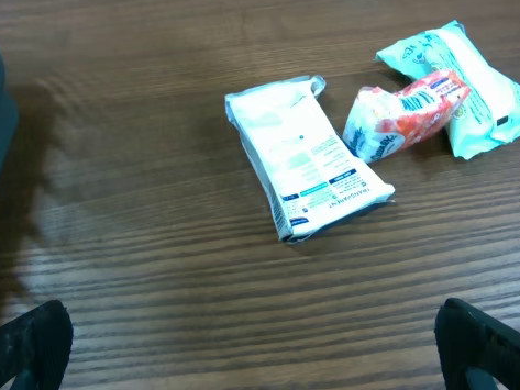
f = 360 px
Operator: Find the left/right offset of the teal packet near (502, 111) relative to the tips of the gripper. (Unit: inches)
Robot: Right by 6.7 in
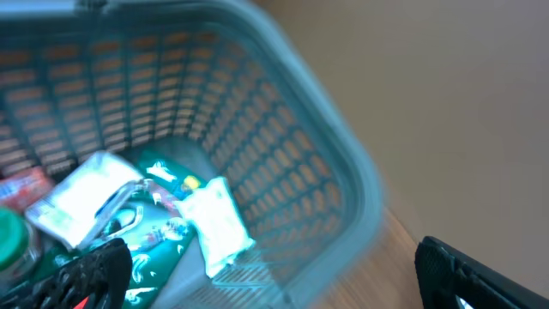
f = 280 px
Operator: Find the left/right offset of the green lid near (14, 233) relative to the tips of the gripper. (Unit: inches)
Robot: Left by 9.7 in
